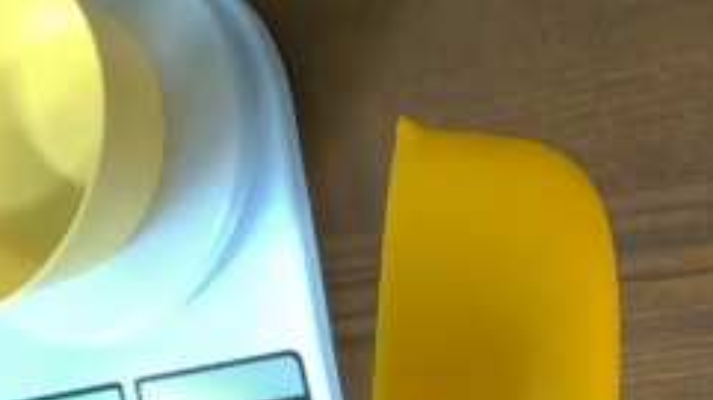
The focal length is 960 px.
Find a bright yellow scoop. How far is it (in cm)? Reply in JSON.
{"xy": [501, 339], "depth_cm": 11.2}
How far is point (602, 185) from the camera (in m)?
0.30
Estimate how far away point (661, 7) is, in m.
0.30
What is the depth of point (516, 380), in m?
0.11
